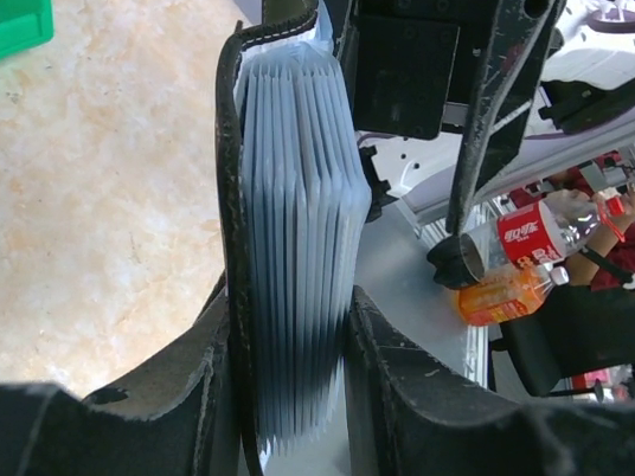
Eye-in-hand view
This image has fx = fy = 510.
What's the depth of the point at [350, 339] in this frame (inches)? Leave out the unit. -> 4.4
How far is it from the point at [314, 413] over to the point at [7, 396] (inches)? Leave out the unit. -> 3.8
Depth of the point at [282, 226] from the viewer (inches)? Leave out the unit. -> 3.9
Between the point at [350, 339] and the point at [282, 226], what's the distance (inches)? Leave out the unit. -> 1.2
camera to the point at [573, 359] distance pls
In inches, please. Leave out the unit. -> 105.9
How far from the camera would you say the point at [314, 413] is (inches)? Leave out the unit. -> 4.9
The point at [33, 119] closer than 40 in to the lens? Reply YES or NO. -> YES
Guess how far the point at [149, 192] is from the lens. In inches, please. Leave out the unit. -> 20.8
